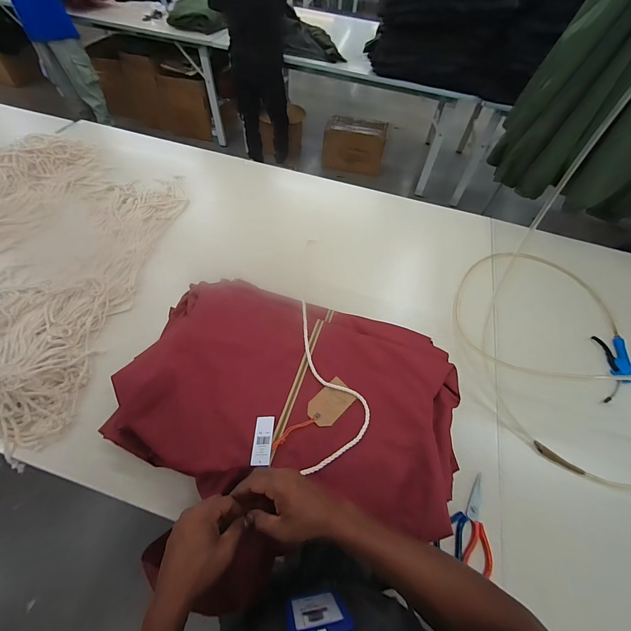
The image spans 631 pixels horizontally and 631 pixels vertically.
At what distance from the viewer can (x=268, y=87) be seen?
205.9cm

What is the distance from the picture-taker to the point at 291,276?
892mm

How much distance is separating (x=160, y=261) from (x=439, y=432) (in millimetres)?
862

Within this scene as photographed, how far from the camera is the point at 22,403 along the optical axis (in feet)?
2.070

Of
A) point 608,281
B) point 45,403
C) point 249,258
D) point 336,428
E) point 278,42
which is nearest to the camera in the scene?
point 336,428

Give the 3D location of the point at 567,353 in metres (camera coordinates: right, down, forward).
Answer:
(0.732, 0.111, 0.896)

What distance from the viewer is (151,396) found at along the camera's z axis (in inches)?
21.17

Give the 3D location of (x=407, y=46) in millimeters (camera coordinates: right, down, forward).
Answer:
(542, -1587, 1816)

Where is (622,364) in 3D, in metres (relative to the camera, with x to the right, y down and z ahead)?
(0.845, 0.135, 0.849)

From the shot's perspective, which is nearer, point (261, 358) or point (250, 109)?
point (261, 358)

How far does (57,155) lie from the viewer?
1085 millimetres

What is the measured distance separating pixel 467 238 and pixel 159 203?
109.5cm

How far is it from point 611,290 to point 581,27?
0.788 m

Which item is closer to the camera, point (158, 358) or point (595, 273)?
point (158, 358)

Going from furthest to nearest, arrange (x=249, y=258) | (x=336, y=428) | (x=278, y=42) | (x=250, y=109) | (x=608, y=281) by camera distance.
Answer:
(x=250, y=109), (x=278, y=42), (x=608, y=281), (x=249, y=258), (x=336, y=428)

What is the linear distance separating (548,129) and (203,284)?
3.966 feet

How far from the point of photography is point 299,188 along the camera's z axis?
1180 mm

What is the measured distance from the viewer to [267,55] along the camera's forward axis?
6.288ft

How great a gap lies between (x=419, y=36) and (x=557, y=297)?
1765 mm

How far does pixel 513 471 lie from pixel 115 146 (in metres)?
1.726

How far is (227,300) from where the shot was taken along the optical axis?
2.214 feet

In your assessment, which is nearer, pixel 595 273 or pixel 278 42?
pixel 595 273

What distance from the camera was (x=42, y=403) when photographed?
0.645 m
